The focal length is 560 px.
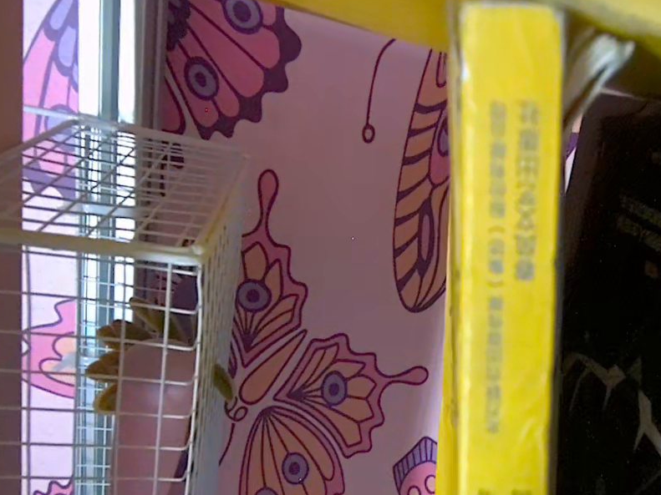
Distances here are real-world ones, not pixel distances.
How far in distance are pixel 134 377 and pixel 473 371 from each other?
0.172 metres

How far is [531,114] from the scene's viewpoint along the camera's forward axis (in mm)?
61

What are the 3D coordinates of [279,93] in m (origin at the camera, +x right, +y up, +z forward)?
(-0.025, 0.085, 0.361)

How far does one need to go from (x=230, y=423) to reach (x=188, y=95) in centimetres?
21.1

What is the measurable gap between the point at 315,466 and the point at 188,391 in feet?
0.813

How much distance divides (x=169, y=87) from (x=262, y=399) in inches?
7.87

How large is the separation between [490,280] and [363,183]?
0.308 m

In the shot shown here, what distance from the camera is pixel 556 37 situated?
5.9 cm

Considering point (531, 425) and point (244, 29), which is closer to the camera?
point (531, 425)

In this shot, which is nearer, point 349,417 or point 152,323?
point 152,323

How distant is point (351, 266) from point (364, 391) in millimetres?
90

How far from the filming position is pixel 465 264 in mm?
65

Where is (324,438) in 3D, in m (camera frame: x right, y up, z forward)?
(-0.001, -0.132, 0.431)

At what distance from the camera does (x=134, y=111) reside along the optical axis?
338 mm

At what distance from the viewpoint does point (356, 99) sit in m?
0.355

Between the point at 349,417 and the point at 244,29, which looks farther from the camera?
the point at 349,417

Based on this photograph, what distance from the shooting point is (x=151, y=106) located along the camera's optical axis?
35.5 centimetres

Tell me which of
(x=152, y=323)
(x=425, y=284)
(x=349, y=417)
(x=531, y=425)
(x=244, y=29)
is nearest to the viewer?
(x=531, y=425)

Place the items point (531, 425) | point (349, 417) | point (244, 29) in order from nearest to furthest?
point (531, 425), point (244, 29), point (349, 417)

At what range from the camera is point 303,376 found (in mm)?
417

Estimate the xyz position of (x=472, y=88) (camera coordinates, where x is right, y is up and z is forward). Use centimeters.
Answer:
(1.6, 1.7, 6.2)

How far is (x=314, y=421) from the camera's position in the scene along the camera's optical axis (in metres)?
0.428

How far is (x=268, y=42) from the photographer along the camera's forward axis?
35.3 centimetres
